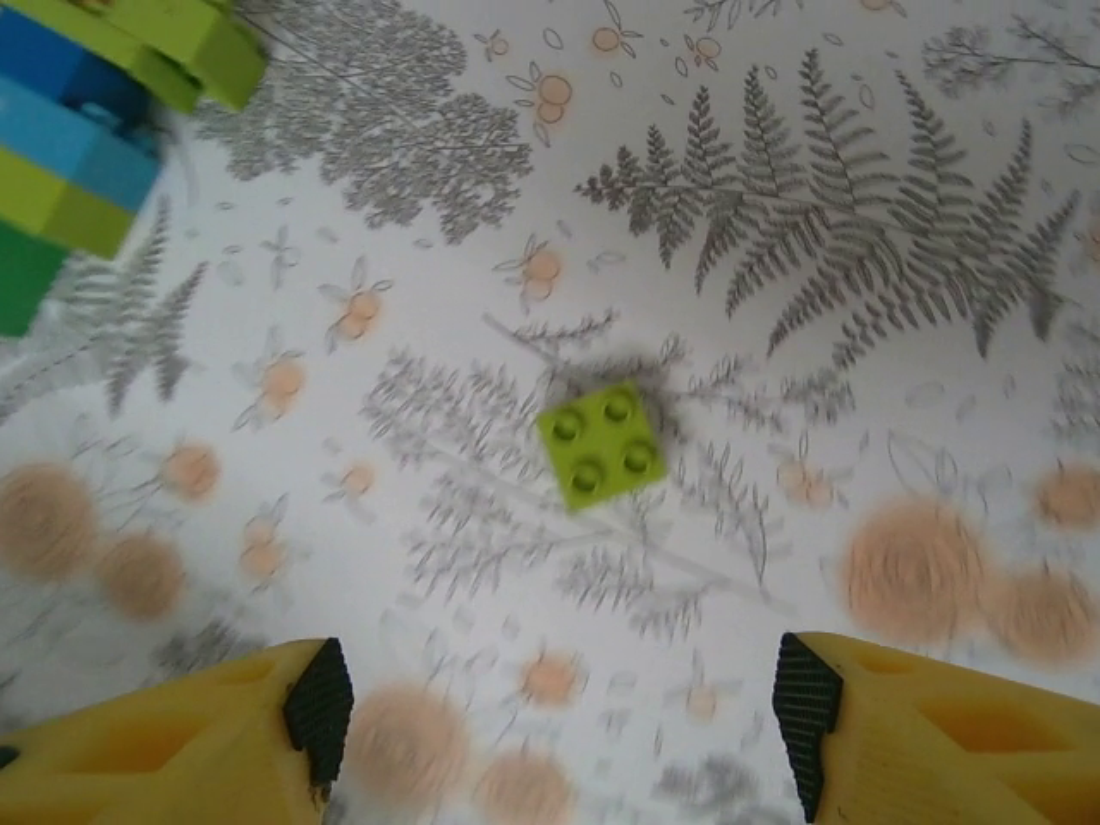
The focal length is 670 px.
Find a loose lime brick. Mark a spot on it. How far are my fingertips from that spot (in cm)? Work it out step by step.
Where the fingertips would meet: at (563, 667), depth ~ 9.3 cm
Loose lime brick: at (602, 444), depth ~ 20.0 cm
Forward = object depth - fingertip depth = 20.0 - 9.3 = 10.7 cm
Right of the fingertips ~ 1.3 cm
Down from the fingertips ~ -2.6 cm
Total distance = sqrt(forward**2 + right**2 + down**2) = sqrt(10.7**2 + 1.3**2 + (-2.6)**2) = 11.1 cm
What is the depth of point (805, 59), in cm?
22.0
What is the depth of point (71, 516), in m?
0.228
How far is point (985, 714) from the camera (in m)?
0.071
